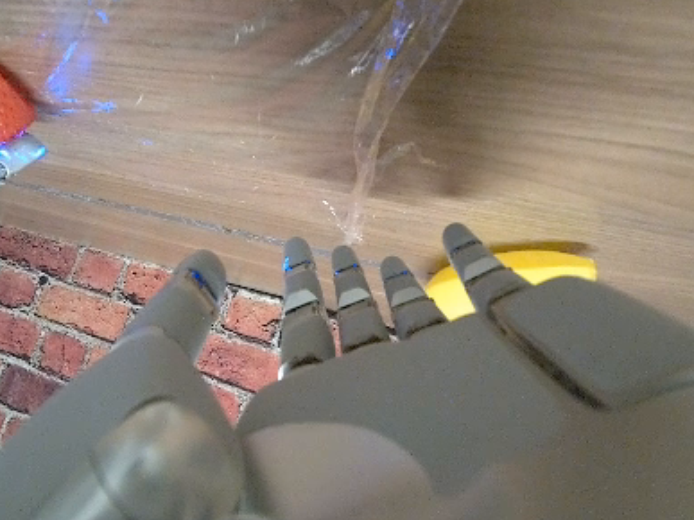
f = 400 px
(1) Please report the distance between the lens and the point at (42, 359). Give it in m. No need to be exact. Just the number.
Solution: 0.64
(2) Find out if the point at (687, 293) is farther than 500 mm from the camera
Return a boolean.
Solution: false
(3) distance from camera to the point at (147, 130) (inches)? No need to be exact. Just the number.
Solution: 9
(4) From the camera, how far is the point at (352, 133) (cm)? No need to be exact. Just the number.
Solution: 19
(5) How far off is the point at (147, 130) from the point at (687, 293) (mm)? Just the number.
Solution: 334
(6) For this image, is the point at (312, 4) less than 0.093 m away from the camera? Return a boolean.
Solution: false
